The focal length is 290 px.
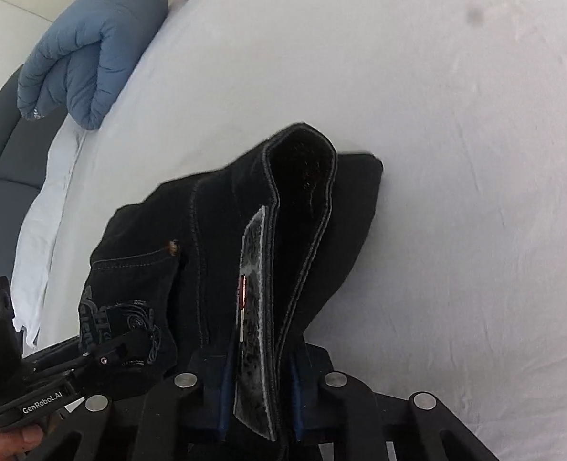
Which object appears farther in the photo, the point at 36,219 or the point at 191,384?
the point at 36,219

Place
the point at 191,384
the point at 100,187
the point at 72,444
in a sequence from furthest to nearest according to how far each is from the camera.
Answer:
the point at 100,187 → the point at 191,384 → the point at 72,444

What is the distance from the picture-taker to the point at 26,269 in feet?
2.67

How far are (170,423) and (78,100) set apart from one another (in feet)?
4.02

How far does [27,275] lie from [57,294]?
34.7cm

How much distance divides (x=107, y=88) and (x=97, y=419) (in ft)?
3.81

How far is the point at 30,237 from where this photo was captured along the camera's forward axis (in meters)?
0.85

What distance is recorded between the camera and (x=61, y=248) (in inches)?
29.50

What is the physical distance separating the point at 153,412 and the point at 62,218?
112.9 centimetres

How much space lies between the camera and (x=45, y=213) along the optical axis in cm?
90.8

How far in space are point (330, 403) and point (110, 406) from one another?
63mm

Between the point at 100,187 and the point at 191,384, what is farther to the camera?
the point at 100,187

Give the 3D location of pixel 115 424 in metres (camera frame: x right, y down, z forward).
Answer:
(-0.045, 0.051, 0.057)

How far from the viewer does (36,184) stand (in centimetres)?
122.5

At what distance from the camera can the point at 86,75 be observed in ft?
2.70

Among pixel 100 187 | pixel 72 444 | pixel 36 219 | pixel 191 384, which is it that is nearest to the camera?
pixel 72 444

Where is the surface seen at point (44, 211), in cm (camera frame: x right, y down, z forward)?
(-96.1, -10.2, 91.2)

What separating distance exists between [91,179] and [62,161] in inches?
23.81

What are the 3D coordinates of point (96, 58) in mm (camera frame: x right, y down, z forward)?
(-680, -670, 813)

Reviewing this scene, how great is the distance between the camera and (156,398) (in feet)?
0.21

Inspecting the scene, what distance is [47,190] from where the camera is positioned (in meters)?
0.97

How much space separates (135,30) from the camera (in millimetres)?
814
